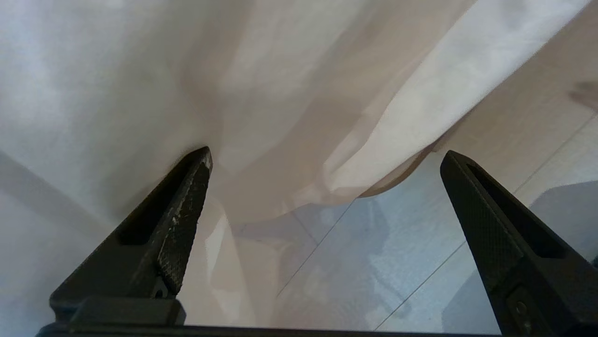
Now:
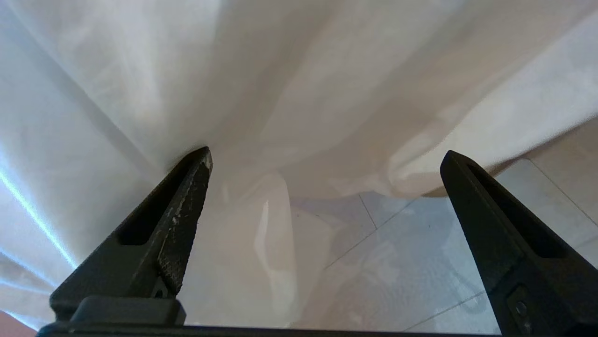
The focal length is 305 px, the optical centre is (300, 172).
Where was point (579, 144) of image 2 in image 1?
[469, 134]
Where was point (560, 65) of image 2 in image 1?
[449, 60]
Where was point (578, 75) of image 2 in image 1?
[464, 68]
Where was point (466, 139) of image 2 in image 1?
[388, 135]
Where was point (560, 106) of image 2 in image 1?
[457, 95]
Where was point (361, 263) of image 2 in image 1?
[308, 283]
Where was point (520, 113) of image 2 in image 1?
[427, 105]
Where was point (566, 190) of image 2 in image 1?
hidden
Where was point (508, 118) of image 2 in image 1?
[419, 111]
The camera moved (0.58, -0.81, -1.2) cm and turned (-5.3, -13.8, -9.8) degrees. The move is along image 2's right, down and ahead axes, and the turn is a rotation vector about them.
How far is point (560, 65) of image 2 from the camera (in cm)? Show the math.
Same point in image 1: (449, 60)
Lens distortion: small
Without the rotation = (449, 60) rotated by (5.3, 13.8, 9.8) degrees = (588, 43)
Parallax in x = 588 − 560 = 28 px
Pixels from centre = 588 − 300 = 288 px
Depth = (focal length × move right − pixels from centre × move ahead) / parallax = (305 × 0.58 − 288 × (-1.2)) / 28 = (176.9 − (-345.6)) / 28 = 522.5 / 28 = 18.7 cm
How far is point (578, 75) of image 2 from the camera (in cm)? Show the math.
Same point in image 1: (464, 68)
Lens distortion: small
Without the rotation = (464, 68) rotated by (5.3, 13.8, 9.8) degrees = (608, 55)
Parallax in x = 608 − 578 = 30 px
Pixels from centre = 608 − 300 = 308 px
Depth = (focal length × move right − pixels from centre × move ahead) / parallax = (305 × 0.58 − 308 × (-1.2)) / 30 = (176.9 − (-369.6)) / 30 = 546.5 / 30 = 18.2 cm
